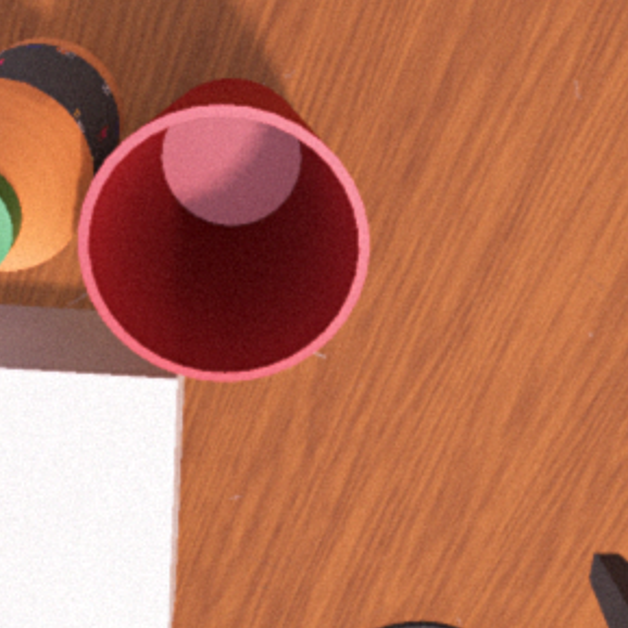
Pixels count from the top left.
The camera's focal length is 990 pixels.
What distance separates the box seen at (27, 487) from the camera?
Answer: 38.1 centimetres
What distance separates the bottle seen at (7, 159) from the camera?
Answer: 27.2 centimetres
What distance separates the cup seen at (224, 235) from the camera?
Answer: 39.3 centimetres
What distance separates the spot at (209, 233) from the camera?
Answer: 39.1 centimetres
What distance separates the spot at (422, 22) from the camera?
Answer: 37.9 centimetres
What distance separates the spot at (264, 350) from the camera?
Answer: 31.7 centimetres
